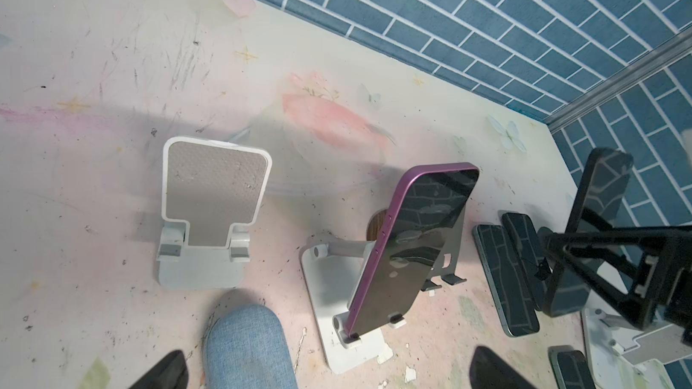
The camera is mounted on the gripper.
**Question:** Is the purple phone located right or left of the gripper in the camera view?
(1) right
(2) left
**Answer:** 1

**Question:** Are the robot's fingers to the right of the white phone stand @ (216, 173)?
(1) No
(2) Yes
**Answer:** 2

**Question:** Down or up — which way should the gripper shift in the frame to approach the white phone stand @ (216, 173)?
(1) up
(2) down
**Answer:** 1

